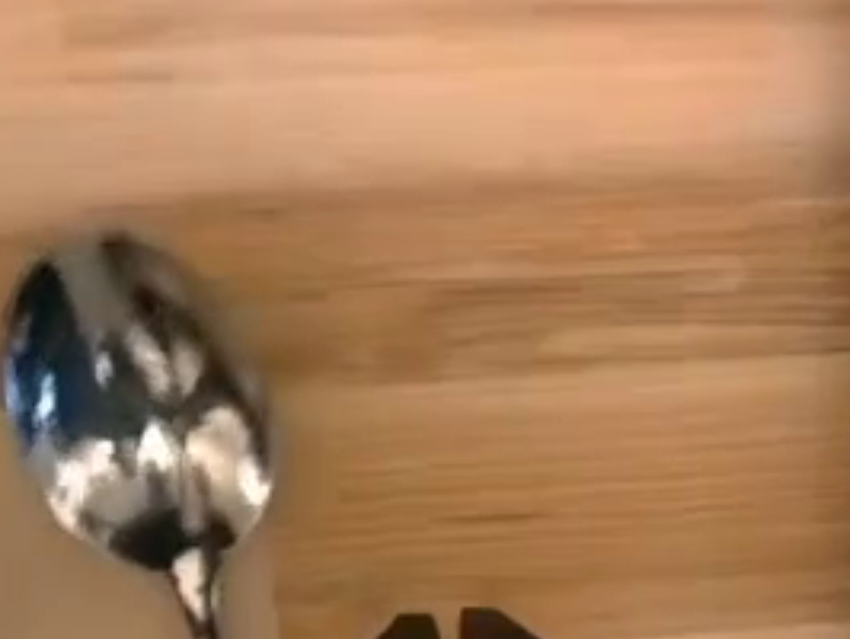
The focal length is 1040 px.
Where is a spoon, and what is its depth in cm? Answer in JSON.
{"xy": [139, 445], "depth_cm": 12.4}
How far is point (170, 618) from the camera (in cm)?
15.2
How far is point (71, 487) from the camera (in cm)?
12.5
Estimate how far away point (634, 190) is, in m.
0.146
